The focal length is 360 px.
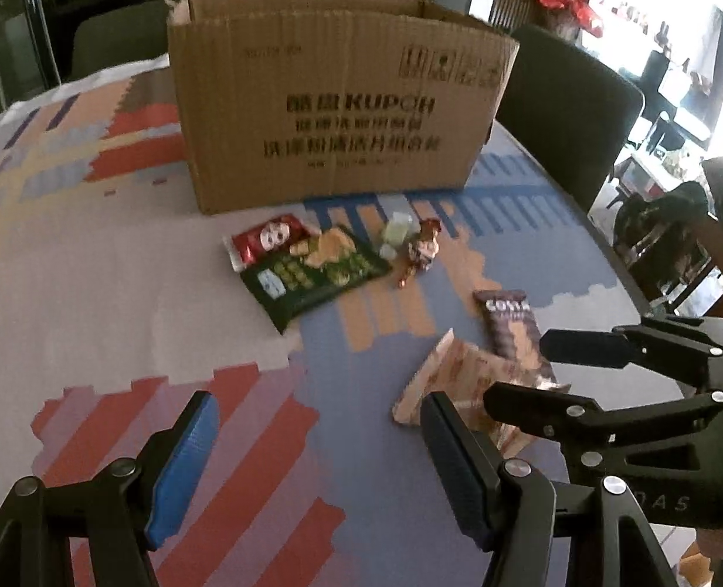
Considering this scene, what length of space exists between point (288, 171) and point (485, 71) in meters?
0.16

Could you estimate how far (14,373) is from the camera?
153mm

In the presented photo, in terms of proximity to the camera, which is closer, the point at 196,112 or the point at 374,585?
the point at 374,585

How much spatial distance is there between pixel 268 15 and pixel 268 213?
0.15m

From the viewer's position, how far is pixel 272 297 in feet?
0.68

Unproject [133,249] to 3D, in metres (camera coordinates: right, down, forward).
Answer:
(-0.166, -0.034, 0.226)

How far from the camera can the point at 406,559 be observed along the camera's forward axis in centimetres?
14.5

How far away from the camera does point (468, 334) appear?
0.748ft

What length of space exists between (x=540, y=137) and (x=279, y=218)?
0.67m

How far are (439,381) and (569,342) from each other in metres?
0.08

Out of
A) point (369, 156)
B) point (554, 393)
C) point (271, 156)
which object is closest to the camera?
point (554, 393)

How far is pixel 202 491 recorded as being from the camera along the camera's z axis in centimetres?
14.9

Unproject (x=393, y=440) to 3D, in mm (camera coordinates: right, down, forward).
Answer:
(18, 79, 182)

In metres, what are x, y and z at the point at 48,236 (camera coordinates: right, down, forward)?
(-0.265, -0.052, 0.220)

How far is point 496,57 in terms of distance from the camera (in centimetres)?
19.8

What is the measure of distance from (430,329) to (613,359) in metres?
0.12

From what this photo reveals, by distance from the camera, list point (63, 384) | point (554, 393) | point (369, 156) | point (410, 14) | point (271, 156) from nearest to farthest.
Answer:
point (554, 393), point (63, 384), point (271, 156), point (369, 156), point (410, 14)

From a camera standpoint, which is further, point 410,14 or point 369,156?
point 410,14

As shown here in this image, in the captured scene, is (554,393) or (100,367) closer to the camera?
(554,393)

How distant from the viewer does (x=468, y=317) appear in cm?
23.5

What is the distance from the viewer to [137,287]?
8.23 inches

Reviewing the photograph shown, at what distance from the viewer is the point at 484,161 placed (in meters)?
0.36

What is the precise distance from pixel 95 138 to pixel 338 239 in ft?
1.09
